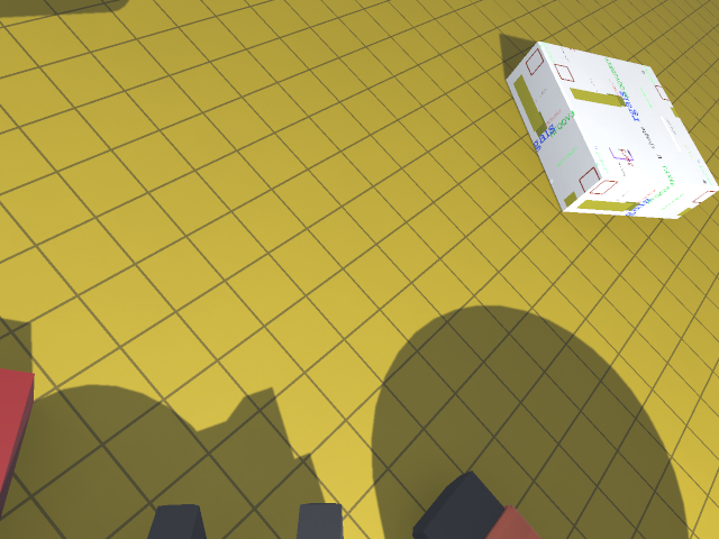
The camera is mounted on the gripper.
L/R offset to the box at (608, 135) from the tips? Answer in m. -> Right: 0.117 m.
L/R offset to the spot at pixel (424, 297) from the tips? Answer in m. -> Right: 0.040 m.
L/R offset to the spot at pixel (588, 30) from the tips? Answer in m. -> Right: 0.142 m.
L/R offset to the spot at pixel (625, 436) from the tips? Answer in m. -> Right: 0.107 m.
